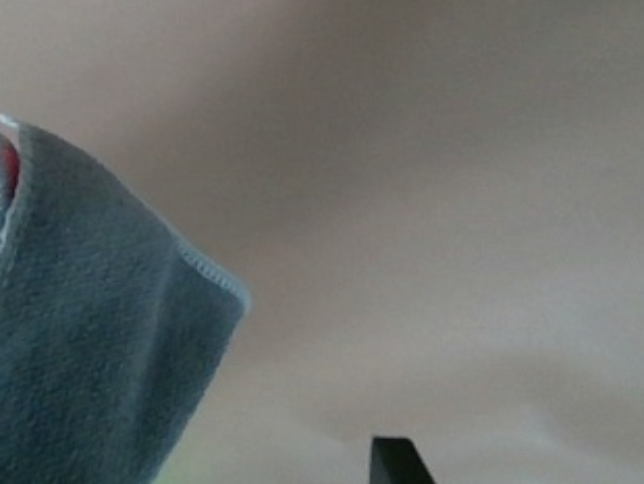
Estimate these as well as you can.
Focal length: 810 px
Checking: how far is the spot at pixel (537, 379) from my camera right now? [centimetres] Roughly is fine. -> 66cm
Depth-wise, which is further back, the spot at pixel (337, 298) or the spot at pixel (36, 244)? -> The spot at pixel (337, 298)
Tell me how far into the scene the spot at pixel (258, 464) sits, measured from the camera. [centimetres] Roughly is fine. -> 78cm
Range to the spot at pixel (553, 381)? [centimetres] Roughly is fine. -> 66cm
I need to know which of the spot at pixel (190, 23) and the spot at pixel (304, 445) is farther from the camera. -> The spot at pixel (304, 445)
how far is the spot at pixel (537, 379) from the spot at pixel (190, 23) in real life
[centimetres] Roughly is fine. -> 38cm
